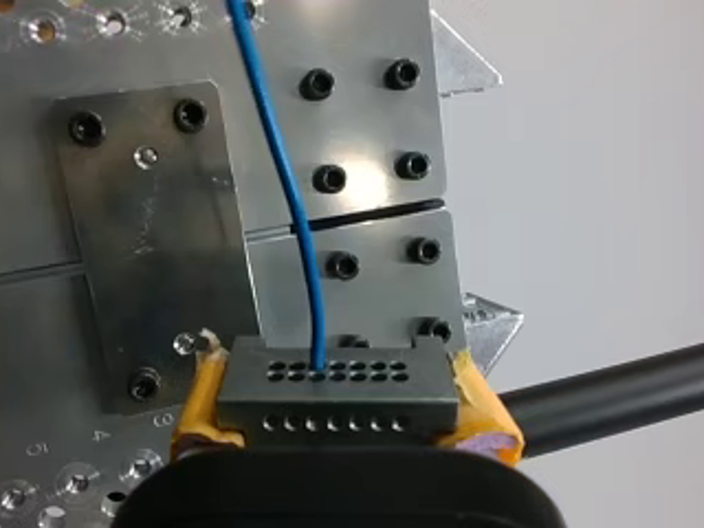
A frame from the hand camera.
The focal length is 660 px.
Tell me which of the spot at x=661, y=141 and the spot at x=260, y=179 is more distant from the lens.
spot at x=661, y=141
Tell me which of the spot at x=27, y=498 and the spot at x=606, y=53 is more distant from the lens.
spot at x=606, y=53
Tell me which of the spot at x=634, y=401 and the spot at x=203, y=225 is more distant from the lens.
spot at x=634, y=401
Depth of the spot at x=170, y=271 from the viewer, in centimetres?
20.6
how far is the spot at x=27, y=498 from the spot at x=170, y=271 in real life
[centimetres]
8.6
